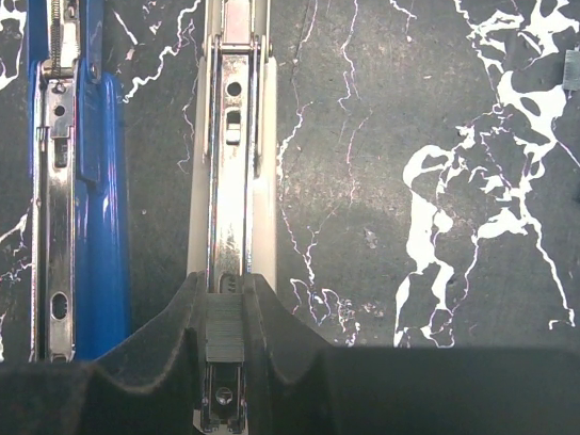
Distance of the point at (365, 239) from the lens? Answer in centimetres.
19.2 cm
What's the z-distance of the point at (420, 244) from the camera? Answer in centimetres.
19.3 cm
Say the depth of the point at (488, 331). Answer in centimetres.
19.3 cm
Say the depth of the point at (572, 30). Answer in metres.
0.204 m
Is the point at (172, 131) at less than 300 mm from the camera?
yep
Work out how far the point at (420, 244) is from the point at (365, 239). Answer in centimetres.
2.2 cm
